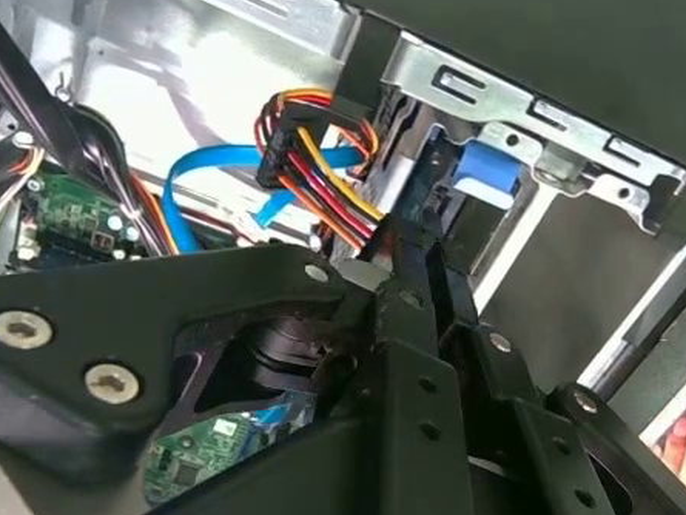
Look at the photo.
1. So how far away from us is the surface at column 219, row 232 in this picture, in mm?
About 290mm from the camera.
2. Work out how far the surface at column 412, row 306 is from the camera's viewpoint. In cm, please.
That's 11.9cm.
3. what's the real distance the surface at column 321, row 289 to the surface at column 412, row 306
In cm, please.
Around 2.0cm.
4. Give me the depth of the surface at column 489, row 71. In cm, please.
Somewhere near 14.1cm.
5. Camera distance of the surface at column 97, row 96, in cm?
I'd say 32.0cm.
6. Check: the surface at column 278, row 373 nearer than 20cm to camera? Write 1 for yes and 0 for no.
1
